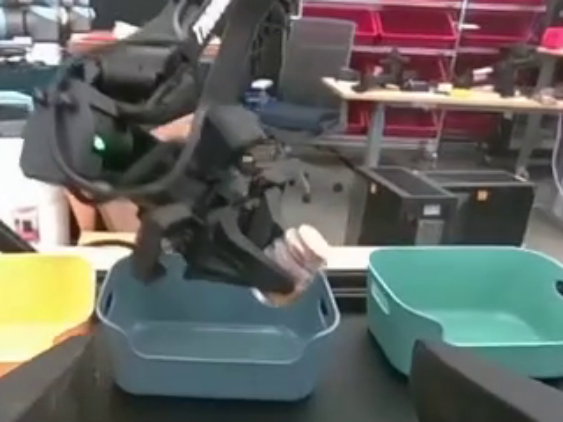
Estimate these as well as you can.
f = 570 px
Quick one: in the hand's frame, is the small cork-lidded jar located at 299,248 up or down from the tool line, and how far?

Go 88 mm down.

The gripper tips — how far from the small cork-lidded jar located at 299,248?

329 mm away.

